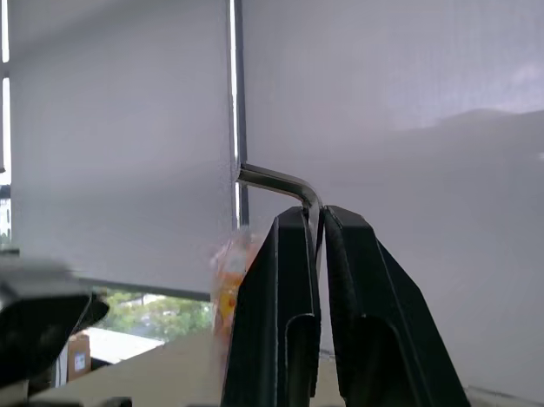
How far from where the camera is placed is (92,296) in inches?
6.50

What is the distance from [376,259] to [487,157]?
0.580m

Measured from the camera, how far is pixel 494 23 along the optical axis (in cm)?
52.8

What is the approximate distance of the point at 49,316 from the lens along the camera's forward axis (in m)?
0.142

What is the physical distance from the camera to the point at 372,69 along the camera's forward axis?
2.089 ft

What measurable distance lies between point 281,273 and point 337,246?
16 millimetres

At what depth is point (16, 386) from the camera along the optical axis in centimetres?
14.4

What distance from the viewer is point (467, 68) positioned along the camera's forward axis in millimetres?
551

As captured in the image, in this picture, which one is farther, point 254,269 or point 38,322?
point 38,322

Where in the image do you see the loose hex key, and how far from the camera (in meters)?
[282,180], 0.098 meters

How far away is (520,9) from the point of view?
51.0 cm

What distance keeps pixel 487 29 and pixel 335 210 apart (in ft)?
2.018

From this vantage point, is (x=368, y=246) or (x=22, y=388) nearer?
(x=368, y=246)

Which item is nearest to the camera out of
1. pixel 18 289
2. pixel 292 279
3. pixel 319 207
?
pixel 292 279

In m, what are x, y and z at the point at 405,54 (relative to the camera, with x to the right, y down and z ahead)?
(0.237, -0.265, 0.602)

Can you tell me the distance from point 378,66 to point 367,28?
0.259 feet

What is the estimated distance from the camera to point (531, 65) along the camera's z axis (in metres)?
0.507

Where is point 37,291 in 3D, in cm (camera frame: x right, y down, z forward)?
(-9.5, 3.5, 13.6)
